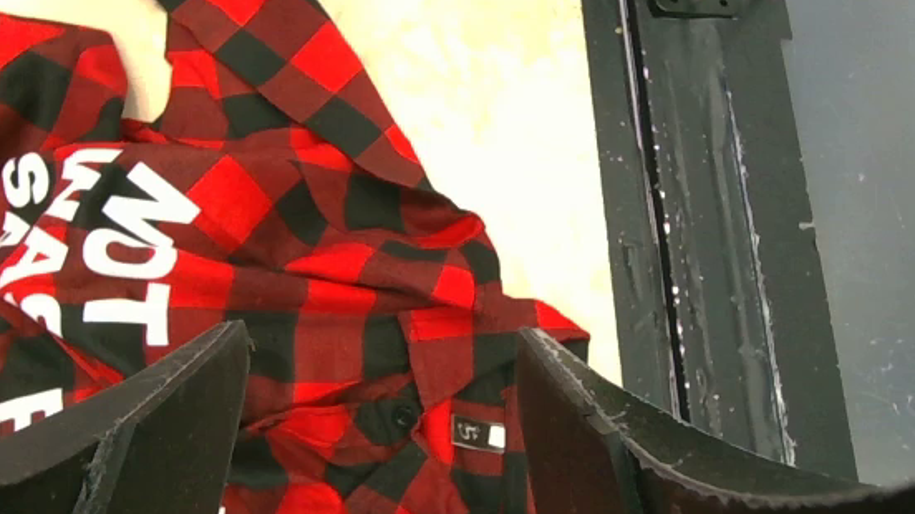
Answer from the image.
the plaid @ (60, 239) separation from fingertips (millimeters) = 202
